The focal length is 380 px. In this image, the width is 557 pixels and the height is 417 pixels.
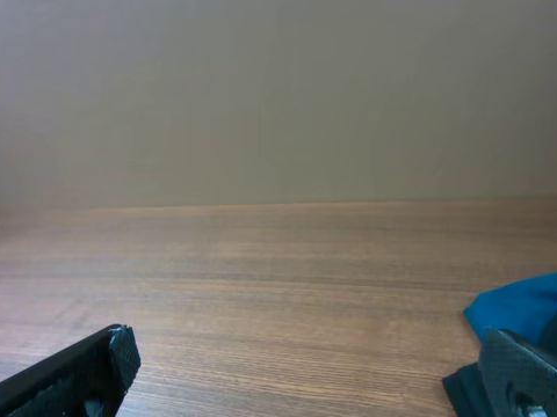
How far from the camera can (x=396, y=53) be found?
51.4 cm

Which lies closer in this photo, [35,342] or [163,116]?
[35,342]

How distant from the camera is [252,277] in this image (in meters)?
0.474

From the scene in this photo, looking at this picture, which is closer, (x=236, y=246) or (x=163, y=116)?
(x=236, y=246)

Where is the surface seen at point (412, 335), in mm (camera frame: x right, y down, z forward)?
(125, 118, 341)

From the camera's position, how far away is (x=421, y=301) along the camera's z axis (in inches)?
14.93

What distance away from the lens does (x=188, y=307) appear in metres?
0.442

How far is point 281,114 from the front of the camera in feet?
1.974

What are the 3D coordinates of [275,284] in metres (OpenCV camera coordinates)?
(-0.002, 0.091, 0.453)

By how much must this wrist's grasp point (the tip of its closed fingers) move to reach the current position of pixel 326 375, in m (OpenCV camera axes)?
(0.034, 0.108, 0.223)

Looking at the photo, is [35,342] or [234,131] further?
[234,131]

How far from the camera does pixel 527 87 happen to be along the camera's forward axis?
1.583ft

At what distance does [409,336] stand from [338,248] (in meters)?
0.181

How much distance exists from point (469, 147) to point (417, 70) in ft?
0.458

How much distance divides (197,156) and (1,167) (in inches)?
18.19

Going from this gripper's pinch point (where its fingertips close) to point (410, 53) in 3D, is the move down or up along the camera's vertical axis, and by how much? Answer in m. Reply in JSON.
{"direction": "up", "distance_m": 0.251}

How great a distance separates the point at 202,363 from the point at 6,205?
0.761 metres

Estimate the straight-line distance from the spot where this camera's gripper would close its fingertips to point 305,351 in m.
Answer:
0.272

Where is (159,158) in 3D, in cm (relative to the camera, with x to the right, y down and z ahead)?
(-21.5, -9.2, 70.6)

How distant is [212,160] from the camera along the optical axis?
67.6 centimetres

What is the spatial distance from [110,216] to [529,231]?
71.3cm

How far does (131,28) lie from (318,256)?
0.466m

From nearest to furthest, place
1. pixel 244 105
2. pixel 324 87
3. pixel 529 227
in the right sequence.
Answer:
pixel 529 227
pixel 324 87
pixel 244 105

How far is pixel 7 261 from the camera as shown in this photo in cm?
64.0

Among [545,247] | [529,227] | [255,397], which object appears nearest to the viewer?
[255,397]

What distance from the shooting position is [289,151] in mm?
626

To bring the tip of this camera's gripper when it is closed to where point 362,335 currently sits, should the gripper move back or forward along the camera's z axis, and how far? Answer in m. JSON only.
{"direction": "forward", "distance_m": 0.258}
